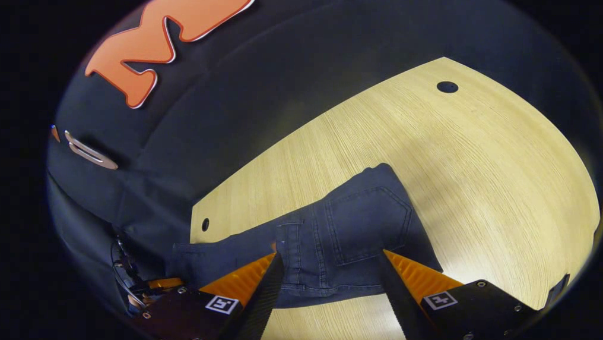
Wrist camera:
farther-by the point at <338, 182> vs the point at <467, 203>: 6.2 inches
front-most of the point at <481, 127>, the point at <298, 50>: the point at <481, 127>
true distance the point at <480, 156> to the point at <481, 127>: 2.6 inches
